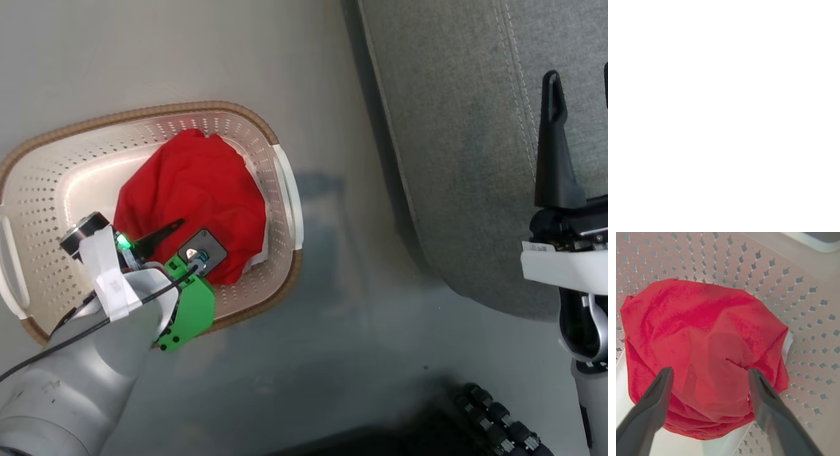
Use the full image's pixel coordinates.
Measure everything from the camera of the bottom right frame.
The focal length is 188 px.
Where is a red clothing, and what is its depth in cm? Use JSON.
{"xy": [698, 328], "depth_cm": 17.8}
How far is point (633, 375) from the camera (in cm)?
19.8
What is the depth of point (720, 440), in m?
0.259
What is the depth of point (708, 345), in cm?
15.6
